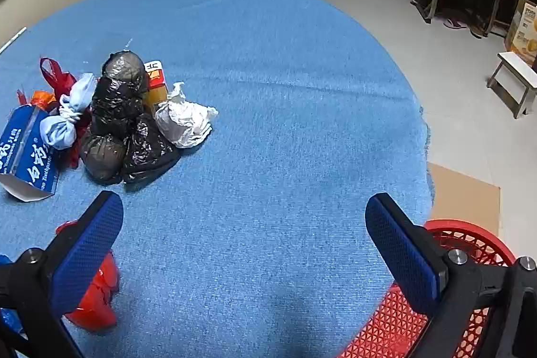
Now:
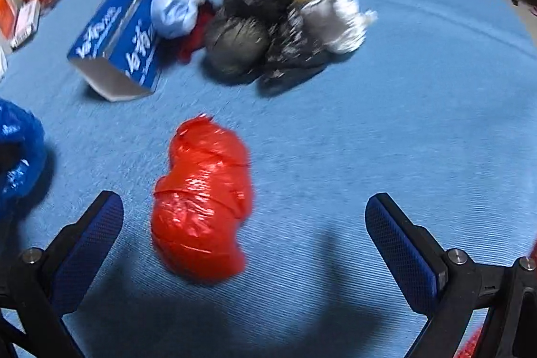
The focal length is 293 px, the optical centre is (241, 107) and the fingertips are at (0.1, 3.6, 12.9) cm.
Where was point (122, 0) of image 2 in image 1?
[21, 121]
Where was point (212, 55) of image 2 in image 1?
[87, 164]
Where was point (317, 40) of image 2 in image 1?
[164, 141]
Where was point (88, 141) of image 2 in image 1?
[14, 235]
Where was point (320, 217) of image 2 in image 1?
[170, 283]
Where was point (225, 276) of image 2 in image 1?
[108, 328]
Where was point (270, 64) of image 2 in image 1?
[127, 169]
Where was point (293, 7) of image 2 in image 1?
[140, 119]
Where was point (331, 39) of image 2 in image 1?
[175, 139]
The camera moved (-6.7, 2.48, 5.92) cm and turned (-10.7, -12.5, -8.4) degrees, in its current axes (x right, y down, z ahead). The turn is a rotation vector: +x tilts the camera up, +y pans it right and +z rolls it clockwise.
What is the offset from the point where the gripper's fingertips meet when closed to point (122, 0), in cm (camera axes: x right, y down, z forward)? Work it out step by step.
In image 1: (21, 121)
Lens distortion: too large to triangulate
Estimated depth ≈ 21.9 cm
Right of the camera ≈ -10.0 cm
Down from the camera ≈ -9.0 cm
Offset = (right, down, depth) - fingertips = (-10.0, -9.0, 21.9) - (0.1, 3.6, 12.9) = (-10.1, -12.6, 9.0) cm
Between the fingers? no
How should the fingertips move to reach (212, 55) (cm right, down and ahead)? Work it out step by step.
In image 1: (87, 164)
Lens distortion: too large to triangulate
Estimated depth ≈ 20.3 cm
Right of the camera = (x - centre x) × depth / focal length = (212 - 241) × 20.3 / 293 = -2.0 cm
Down from the camera = (y - centre y) × depth / focal length = (55 - 107) × 20.3 / 293 = -3.6 cm
Offset = (right, down, depth) - fingertips = (-2.0, -3.6, 20.3) - (0.1, 3.6, 12.9) = (-2.1, -7.2, 7.4) cm
Between the fingers? no
